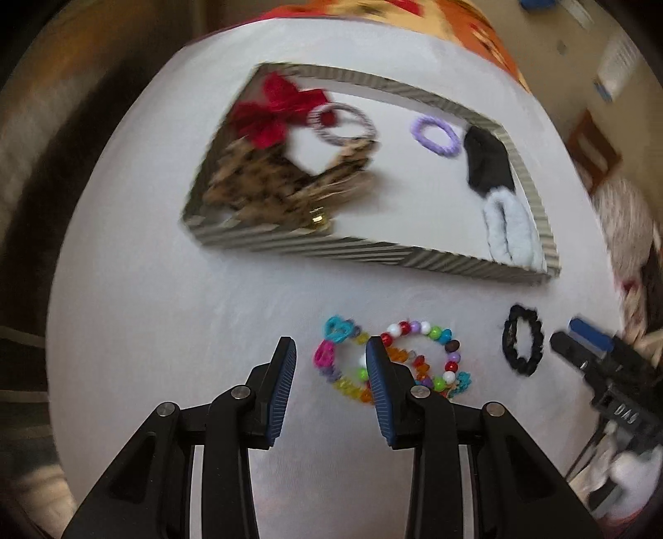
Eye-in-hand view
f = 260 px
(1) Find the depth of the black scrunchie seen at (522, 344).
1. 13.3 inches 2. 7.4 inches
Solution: 2
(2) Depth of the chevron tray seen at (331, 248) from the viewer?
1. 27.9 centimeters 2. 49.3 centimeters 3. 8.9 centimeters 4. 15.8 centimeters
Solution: 4
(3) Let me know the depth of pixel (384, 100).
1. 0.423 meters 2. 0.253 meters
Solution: 2
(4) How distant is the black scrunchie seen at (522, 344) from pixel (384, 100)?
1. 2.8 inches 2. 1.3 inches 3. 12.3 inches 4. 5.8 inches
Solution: 3
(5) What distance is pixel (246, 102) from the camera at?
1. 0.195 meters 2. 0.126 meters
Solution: 1
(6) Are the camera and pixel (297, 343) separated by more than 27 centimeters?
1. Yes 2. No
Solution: 2
